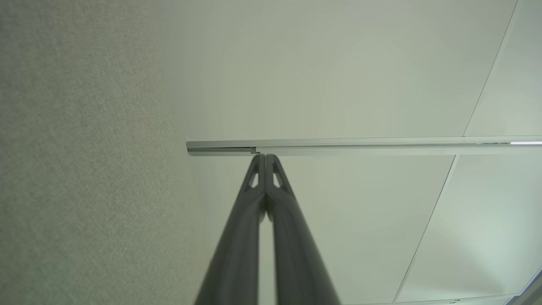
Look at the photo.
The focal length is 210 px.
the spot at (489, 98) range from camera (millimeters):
625
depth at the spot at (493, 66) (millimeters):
595
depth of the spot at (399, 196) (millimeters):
815
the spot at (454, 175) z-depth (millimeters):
737
